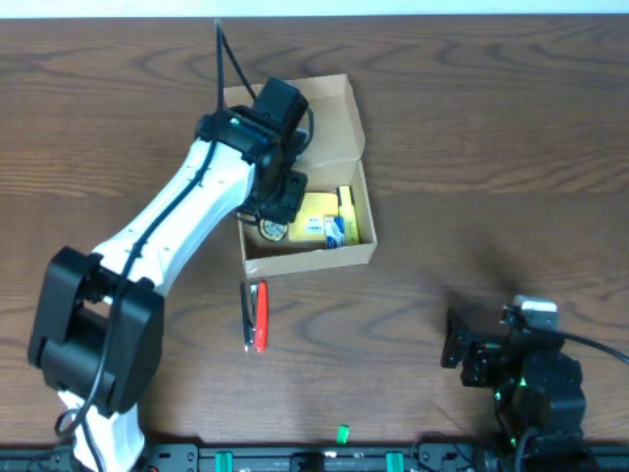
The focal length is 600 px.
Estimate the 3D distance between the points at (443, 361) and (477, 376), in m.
0.044
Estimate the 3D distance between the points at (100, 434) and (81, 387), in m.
0.109
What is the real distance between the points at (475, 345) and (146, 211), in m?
0.430
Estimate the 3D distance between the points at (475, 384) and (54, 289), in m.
0.524
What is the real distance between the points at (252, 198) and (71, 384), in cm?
31.5
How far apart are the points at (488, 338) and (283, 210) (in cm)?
29.4
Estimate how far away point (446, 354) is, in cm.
74.7
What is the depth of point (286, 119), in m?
0.673
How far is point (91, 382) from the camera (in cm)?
47.9
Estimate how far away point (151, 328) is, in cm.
46.3
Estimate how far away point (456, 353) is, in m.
0.739
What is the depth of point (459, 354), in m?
0.740
